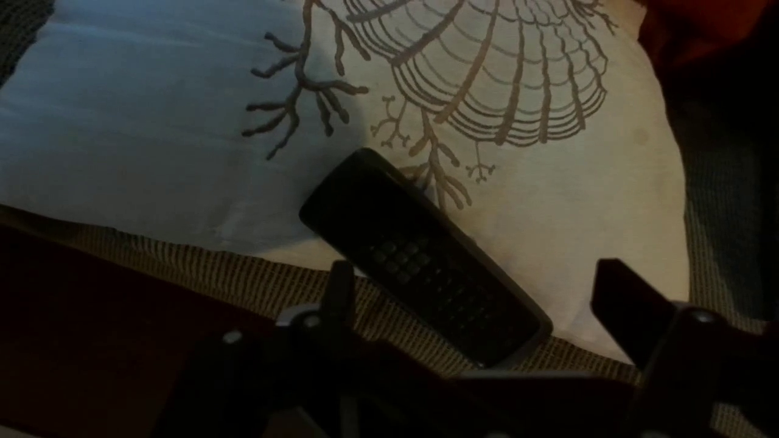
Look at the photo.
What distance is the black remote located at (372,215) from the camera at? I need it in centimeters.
22.8 cm
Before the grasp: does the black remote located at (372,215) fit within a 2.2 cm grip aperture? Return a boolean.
False
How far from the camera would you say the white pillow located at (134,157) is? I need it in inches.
8.6 in
